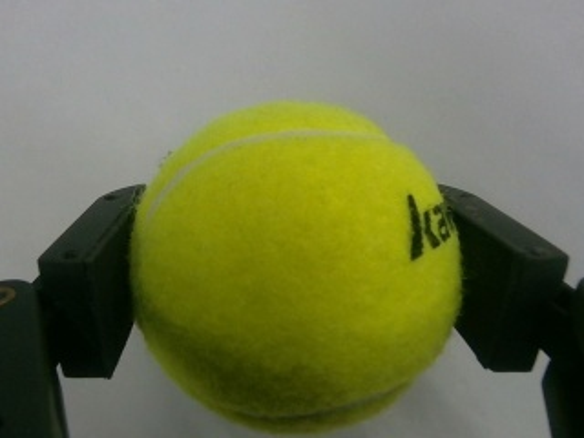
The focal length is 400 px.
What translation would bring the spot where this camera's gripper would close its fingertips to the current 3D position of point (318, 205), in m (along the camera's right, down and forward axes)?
(0.006, -0.009, -0.045)

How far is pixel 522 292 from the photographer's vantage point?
0.248 ft

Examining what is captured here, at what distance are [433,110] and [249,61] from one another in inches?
2.86

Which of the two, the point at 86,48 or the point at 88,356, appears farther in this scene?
the point at 86,48

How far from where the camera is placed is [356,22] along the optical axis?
15.9cm

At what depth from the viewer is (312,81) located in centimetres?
15.4

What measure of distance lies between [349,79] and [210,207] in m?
0.11

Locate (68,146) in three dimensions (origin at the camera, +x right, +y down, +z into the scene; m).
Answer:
(-0.087, -0.028, 0.147)

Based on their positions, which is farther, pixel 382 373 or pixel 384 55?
pixel 384 55

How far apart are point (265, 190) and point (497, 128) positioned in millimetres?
120

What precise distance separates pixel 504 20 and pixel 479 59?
20 millimetres

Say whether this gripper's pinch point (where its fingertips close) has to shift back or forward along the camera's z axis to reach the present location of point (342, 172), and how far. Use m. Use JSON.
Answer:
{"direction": "back", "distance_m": 0.043}

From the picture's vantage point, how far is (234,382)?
68mm

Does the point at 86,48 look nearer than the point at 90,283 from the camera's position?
No

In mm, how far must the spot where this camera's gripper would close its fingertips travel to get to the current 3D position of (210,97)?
73

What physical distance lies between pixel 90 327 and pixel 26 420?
25 millimetres

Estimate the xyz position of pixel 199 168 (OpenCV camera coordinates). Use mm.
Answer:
(-17, -9, 71)

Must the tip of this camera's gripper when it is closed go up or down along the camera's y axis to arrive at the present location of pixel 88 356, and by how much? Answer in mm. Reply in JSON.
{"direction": "down", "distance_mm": 20}

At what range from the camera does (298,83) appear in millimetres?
154

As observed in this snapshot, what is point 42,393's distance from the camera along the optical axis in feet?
0.16

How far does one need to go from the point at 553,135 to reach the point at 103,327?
0.532 ft

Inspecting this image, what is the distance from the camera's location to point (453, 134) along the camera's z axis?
0.499ft

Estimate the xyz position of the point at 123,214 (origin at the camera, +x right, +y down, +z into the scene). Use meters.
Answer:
(-0.037, -0.001, 0.084)

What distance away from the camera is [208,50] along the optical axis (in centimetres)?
15.5

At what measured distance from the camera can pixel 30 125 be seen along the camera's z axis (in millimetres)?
148
